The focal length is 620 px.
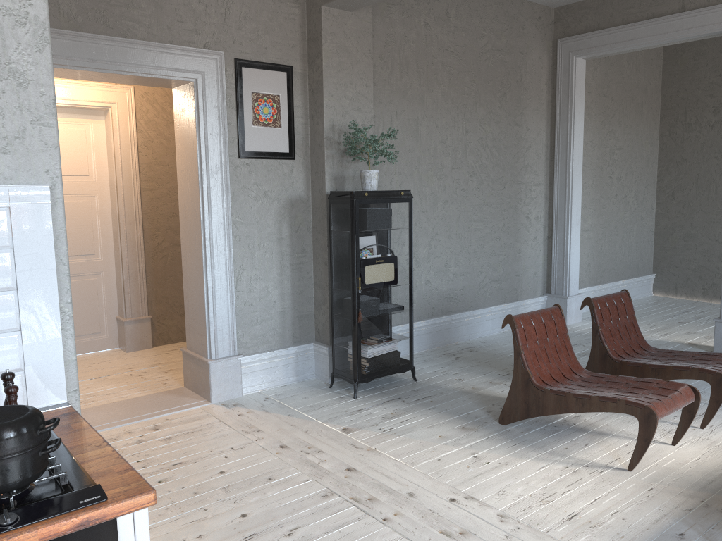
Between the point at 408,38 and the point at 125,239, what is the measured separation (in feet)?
10.1

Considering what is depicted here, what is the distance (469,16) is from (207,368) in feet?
12.6

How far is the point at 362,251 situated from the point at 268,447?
1.47 meters

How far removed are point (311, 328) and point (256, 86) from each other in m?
1.85

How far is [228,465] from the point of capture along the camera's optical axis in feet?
11.1

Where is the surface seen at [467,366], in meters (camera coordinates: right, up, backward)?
(0.66, -0.80, -5.19)

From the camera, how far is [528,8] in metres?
6.20

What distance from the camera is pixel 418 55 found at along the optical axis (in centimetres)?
533

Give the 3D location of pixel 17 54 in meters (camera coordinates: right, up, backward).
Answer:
(-1.05, 0.61, -1.77)

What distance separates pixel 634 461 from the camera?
3.25m

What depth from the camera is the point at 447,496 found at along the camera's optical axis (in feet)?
9.91

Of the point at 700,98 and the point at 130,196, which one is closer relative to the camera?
the point at 130,196

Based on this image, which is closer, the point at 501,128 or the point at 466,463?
the point at 466,463

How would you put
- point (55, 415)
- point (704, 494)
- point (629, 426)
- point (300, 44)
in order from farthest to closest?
point (300, 44), point (629, 426), point (704, 494), point (55, 415)

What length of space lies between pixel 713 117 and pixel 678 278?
6.68 feet

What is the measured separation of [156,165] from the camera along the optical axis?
5777mm

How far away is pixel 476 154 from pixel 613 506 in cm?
373

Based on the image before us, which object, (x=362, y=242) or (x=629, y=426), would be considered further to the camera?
(x=362, y=242)

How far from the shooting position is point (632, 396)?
338 centimetres

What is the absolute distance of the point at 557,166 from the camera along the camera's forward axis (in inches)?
259

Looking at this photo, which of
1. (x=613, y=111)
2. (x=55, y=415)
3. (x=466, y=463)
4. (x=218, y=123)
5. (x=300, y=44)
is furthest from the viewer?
(x=613, y=111)

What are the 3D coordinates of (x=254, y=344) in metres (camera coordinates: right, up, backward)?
(-0.98, -0.54, -4.58)

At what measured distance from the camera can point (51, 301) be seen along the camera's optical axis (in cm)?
185
